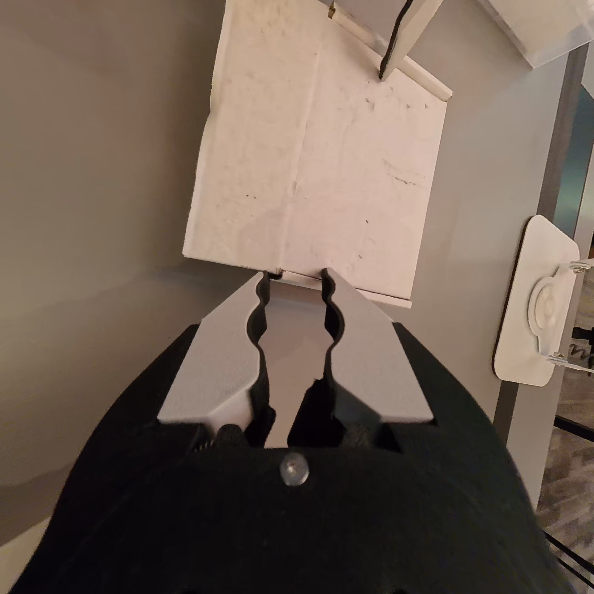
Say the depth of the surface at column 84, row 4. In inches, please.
5
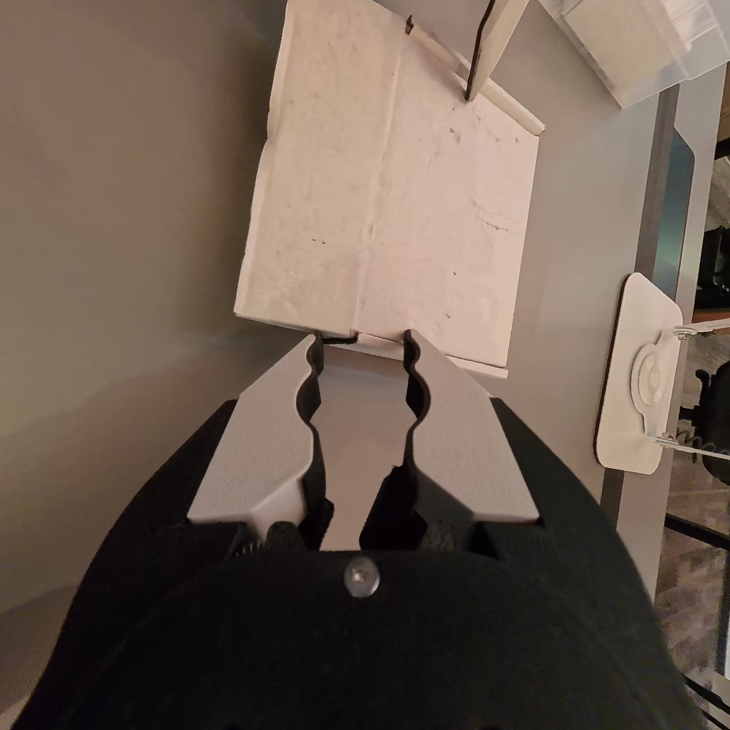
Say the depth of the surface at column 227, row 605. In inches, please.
2
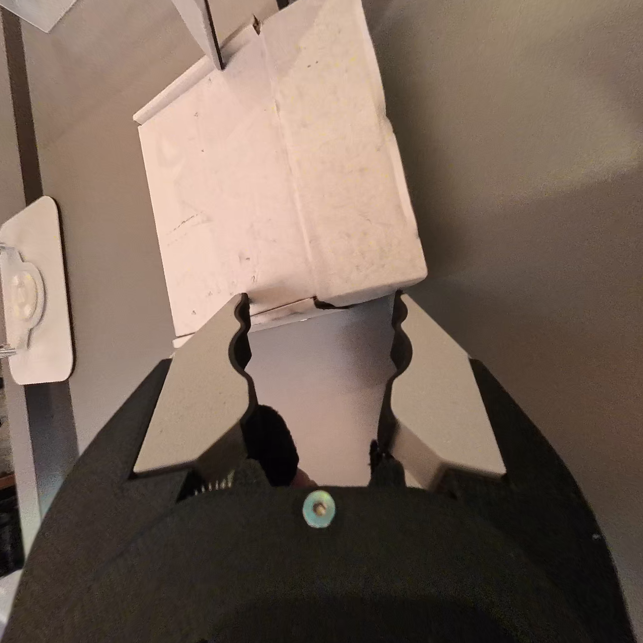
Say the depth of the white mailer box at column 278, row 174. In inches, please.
6
